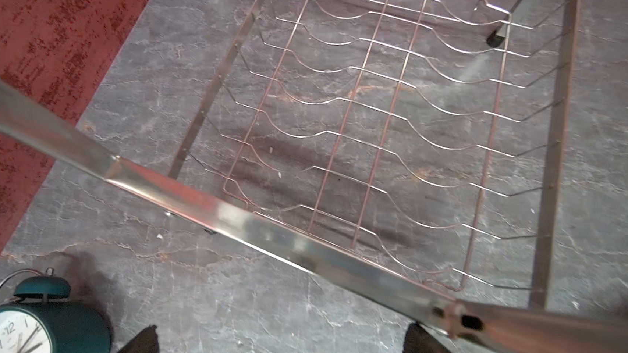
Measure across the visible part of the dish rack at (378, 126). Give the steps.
Real size: about 39.0 cm
Edge pixels: (200, 105), (563, 144)
Size in the image = sqrt((563 - 200)^2 + (144 - 105)^2) = 365 px
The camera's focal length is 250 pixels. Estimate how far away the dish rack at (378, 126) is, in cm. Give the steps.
Depth = focal length * real size / size in the image = 250 * 39.0 / 365 = 26.7 cm
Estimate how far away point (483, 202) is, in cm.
24.4
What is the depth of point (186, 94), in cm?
30.1
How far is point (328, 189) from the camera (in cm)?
25.7
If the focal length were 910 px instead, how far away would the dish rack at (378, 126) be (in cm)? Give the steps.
Depth = focal length * real size / size in the image = 910 * 39.0 / 365 = 97.2 cm
